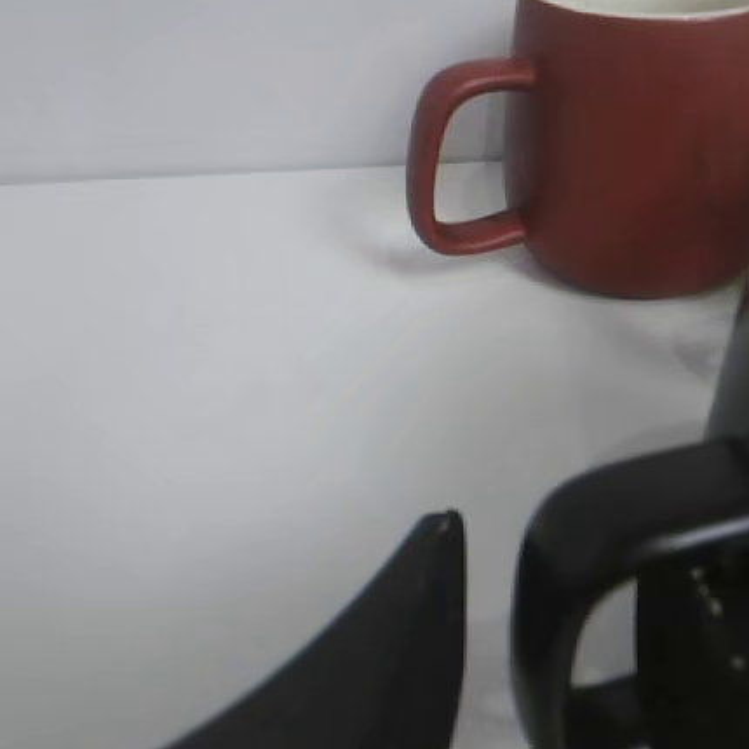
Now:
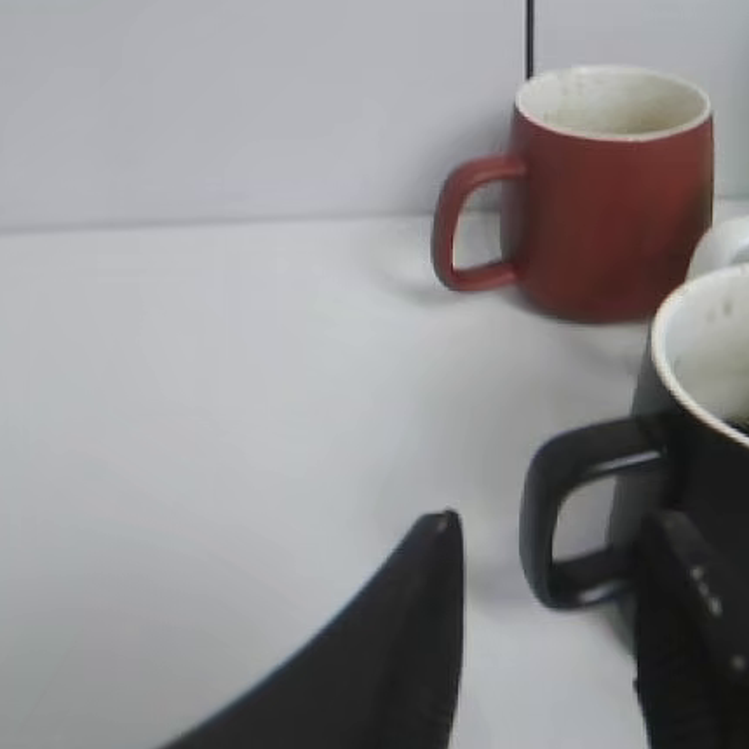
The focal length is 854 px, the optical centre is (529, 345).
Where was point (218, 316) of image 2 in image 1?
[123, 290]
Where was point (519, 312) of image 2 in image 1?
[531, 284]
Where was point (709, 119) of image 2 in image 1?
out of view
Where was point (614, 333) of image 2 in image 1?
[661, 312]
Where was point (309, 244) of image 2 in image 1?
[260, 201]
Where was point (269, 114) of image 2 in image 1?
[203, 28]
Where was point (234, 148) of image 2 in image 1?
[161, 76]
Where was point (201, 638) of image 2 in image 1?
out of view
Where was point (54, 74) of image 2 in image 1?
out of view
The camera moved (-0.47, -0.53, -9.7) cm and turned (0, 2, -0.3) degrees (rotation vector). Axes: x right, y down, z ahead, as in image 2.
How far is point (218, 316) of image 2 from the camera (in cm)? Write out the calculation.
Match in image 1: (123, 290)
Lens distortion: small
Corrected for the turn = (123, 290) rotated by (0, -2, 0.3) degrees = (86, 287)
Parallax in x = 86 − 218 = -132 px
Pixels from centre = 86 − 529 = -443 px
Depth = (focal length × move right − pixels from centre × move ahead) ÷ parallax = (854 × (-0.47) − (-443) × (-9.7)) ÷ (-132) = (-401.38 − 4297.1) ÷ (-132) = -4698.48 ÷ (-132) = 35.6 cm
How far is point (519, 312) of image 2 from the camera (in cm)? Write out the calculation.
Match in image 1: (531, 284)
Lens distortion: small
Corrected for the turn = (531, 284) rotated by (0, -2, 0.3) degrees = (501, 284)
Parallax in y = 284 − 312 = -28 px
Pixels from centre = 284 − 345 = -61 px
Depth = (focal length × move down − pixels from centre × move ahead) ÷ parallax = (854 × (-0.53) − (-61) × (-9.7)) ÷ (-28) = (-452.62 − 591.7) ÷ (-28) = -1044.32 ÷ (-28) = 37.3 cm
